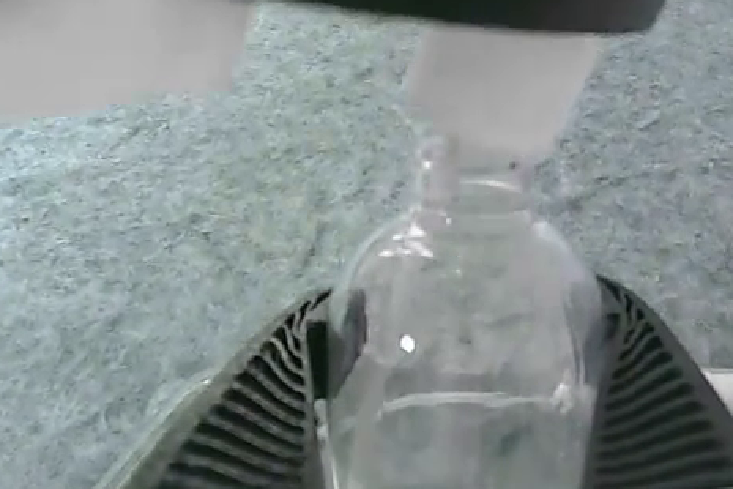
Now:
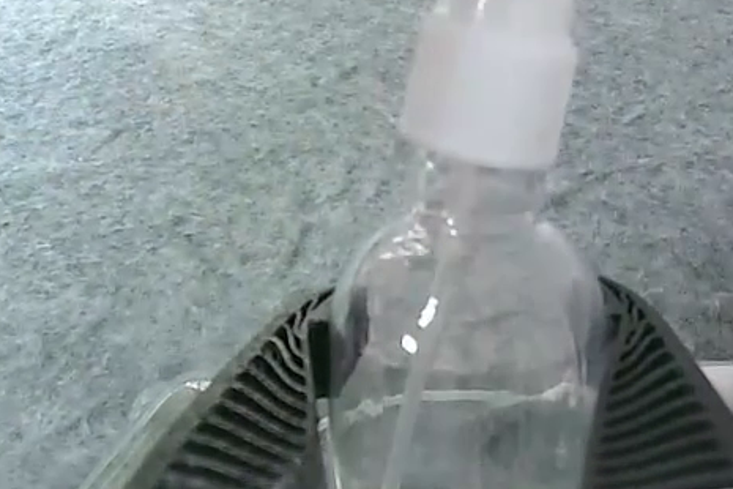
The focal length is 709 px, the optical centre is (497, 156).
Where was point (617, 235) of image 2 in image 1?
[632, 240]
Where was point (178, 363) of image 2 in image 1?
[195, 360]
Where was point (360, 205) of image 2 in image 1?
[375, 206]
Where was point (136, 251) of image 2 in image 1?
[154, 248]
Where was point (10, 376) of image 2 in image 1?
[29, 369]
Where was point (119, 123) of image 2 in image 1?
[137, 121]
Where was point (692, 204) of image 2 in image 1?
[708, 210]
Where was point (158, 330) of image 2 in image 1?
[175, 327]
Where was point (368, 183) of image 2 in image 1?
[383, 184]
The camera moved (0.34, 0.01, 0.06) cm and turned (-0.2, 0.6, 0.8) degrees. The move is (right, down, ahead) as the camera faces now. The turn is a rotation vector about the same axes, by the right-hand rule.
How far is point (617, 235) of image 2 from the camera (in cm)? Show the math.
In image 1: (632, 240)
Lens distortion: small
With the camera's turn undone = (632, 240) rotated by (0.2, -0.6, -0.8) degrees = (625, 235)
Shift in x = 625 − 617 = 8 px, too small to triangulate
Estimated depth ≈ 27.6 cm
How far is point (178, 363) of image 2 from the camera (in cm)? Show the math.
In image 1: (195, 360)
Lens distortion: small
With the camera's turn undone = (195, 360) rotated by (0.2, -0.6, -0.8) degrees = (189, 362)
Shift in x = 189 − 178 = 11 px
Pixels from centre = 189 − 497 = -308 px
Depth = (focal length × move right − pixels from centre × move ahead) ÷ shift = (709 × 0.34 − (-308) × 0.06) ÷ 11 = (241.06 − (-18.48)) ÷ 11 = 259.54 ÷ 11 = 23.6 cm
